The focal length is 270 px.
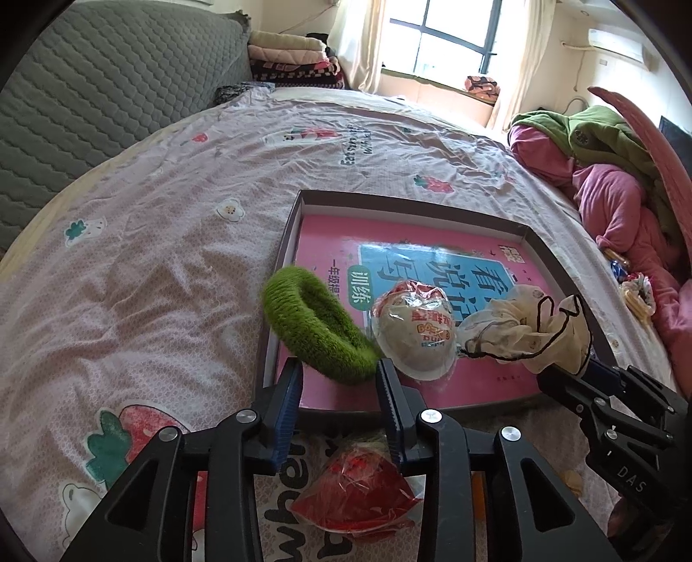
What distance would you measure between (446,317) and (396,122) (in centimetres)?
73.5

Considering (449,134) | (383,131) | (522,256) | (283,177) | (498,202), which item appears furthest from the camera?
(449,134)

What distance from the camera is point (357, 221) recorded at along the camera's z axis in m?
0.278

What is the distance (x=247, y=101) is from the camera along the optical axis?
0.627 meters

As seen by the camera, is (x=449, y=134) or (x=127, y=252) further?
(x=449, y=134)

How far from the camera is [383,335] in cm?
13.7

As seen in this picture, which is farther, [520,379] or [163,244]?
[163,244]

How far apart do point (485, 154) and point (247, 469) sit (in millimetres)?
814

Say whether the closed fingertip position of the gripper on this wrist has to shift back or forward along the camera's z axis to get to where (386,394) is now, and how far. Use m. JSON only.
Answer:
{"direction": "back", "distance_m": 0.037}

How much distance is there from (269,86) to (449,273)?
4.646ft

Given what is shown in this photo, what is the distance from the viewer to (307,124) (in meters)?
0.511

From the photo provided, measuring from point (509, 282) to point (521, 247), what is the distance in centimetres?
9.2

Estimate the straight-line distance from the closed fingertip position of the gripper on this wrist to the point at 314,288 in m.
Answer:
0.046

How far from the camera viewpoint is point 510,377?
0.166 m

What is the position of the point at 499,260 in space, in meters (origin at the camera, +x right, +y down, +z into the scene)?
(0.182, -0.042, 0.267)

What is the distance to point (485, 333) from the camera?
14.0 centimetres

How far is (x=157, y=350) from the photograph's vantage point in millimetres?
154

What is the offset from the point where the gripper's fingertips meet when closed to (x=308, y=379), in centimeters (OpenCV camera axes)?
(-2.0, 1.4, 2.1)

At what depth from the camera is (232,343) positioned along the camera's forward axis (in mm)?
170

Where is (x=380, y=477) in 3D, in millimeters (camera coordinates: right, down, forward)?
(14, 67, 81)

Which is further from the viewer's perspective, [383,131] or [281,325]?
[383,131]

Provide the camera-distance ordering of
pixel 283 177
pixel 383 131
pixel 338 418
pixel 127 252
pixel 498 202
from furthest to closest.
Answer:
pixel 383 131, pixel 498 202, pixel 283 177, pixel 127 252, pixel 338 418

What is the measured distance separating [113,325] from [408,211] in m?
0.312

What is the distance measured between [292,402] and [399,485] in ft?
0.170

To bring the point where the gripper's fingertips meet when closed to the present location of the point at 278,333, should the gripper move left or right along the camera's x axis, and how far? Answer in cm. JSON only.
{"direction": "left", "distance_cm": 2.9}

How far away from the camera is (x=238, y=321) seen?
18.2 cm

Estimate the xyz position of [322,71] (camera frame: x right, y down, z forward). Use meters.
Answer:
(-0.126, -1.450, 1.267)
